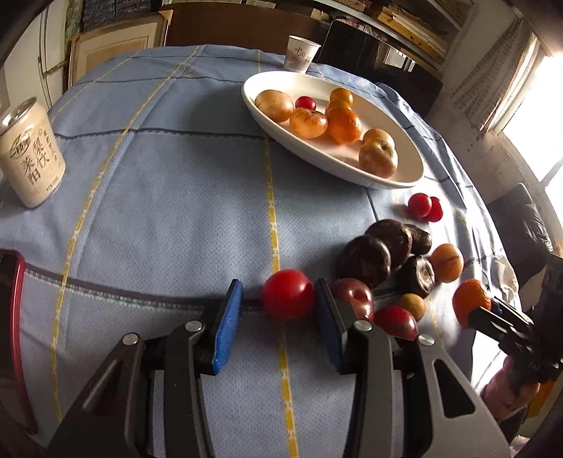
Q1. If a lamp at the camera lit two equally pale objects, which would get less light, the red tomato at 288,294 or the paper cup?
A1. The paper cup.

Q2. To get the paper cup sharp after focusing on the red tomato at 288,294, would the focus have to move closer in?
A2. No.

